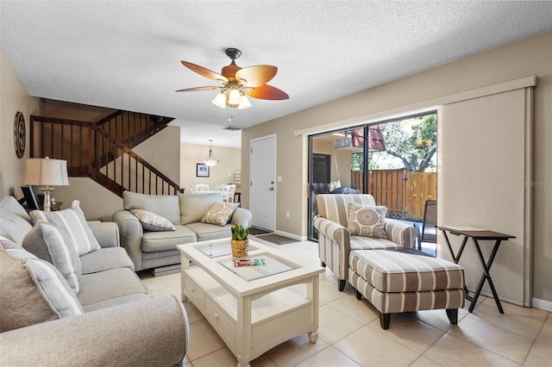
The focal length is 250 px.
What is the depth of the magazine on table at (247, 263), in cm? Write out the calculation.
Endpoints: (233, 263), (265, 261)
Real size ≈ 24.0 cm
Size in the image = √((265 − 233)² + (263 − 261)²) = 32 px
Depth = focal length × real size / size in the image = 250 × 24.0 / 32 = 187.5 cm
